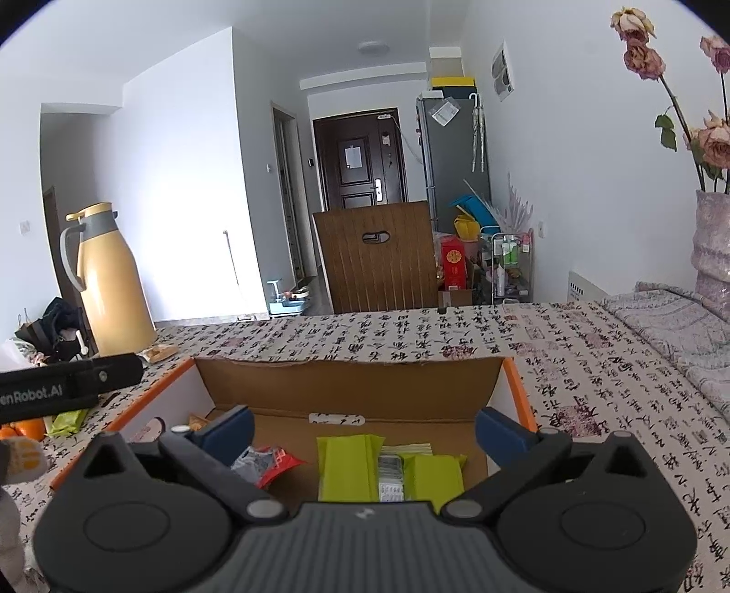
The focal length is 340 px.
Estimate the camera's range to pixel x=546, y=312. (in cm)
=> 52.3 centimeters
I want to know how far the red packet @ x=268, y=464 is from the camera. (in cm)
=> 22.0 centimeters
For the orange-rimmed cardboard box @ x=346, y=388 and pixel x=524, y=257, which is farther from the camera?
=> Pixel x=524, y=257
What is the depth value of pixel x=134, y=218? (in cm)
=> 258.0 centimeters
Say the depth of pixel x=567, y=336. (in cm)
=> 43.0 centimeters
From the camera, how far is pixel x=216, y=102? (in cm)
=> 212.7 centimeters
